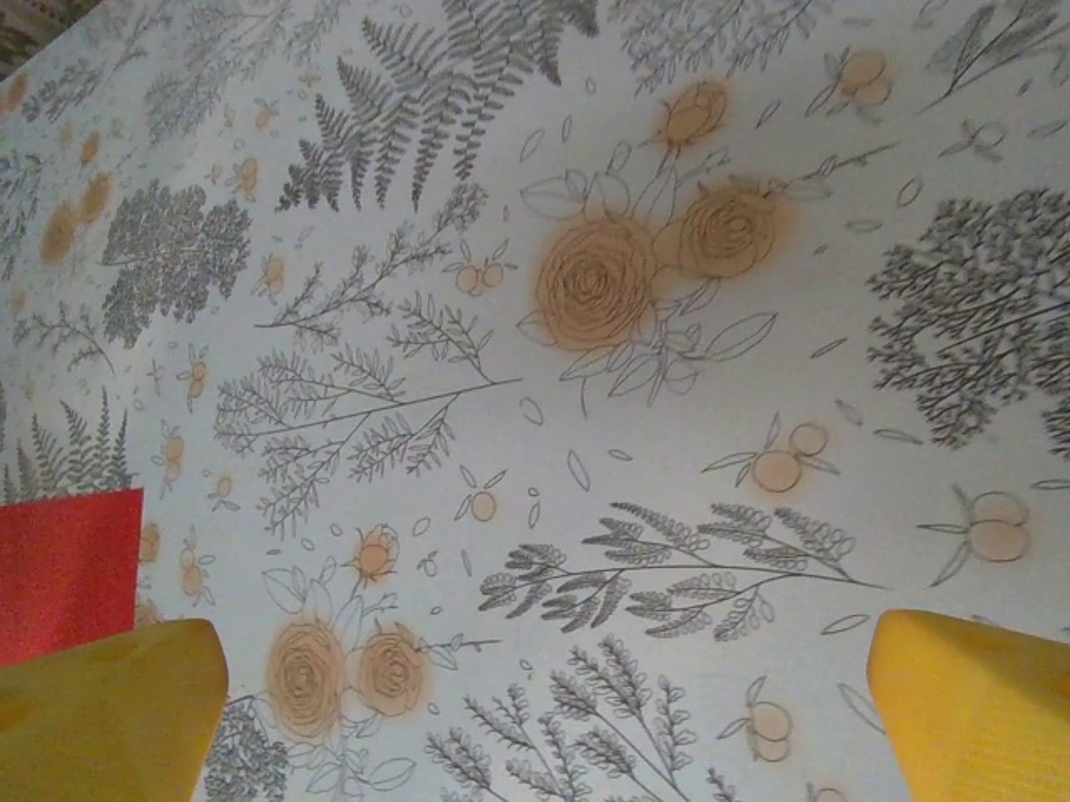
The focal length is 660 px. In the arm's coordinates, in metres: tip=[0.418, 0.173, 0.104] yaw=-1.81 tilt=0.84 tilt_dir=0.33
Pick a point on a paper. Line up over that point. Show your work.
Paper: at (64, 572)
Where the gripper would land: (720, 607)
Gap right in the image ≈ -0.330 m
Gap up in the image ≈ 0.010 m
Image right, in the arm's axes = (cos(yaw), sin(yaw)) = (cos(-1.81), sin(-1.81)) = (-0.237, -0.972)
Image up, in the arm's axes = (-sin(yaw), cos(yaw)) = (0.972, -0.237)
Move = gap right × image right + gap up × image up = -0.330 × (-0.237, -0.972) + 0.010 × (0.972, -0.237) = (0.088, 0.318) m
Goal = tip + move = (0.418, 0.173) + (0.088, 0.318) = (0.506, 0.491) m
Distance to move = √(0.088² + 0.318²) = 0.330 m
Lined up already (within 0.02 m)? 0.330 ≥ 0.02, so no
